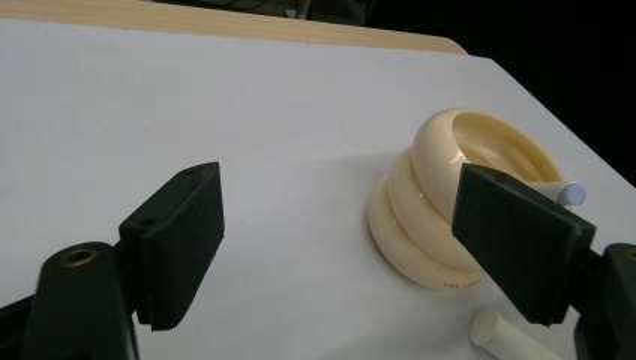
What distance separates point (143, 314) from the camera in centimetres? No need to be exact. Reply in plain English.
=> It's 7 cm away.
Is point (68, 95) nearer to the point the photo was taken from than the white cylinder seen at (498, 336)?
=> no
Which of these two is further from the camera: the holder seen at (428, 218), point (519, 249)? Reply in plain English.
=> I think the holder seen at (428, 218).
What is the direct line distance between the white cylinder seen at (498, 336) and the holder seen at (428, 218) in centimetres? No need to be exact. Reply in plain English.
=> Around 9 cm, point to point.
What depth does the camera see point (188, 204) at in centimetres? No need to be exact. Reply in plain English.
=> Estimated at 8 cm.
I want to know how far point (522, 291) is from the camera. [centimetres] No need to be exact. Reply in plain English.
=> It's about 8 cm away.
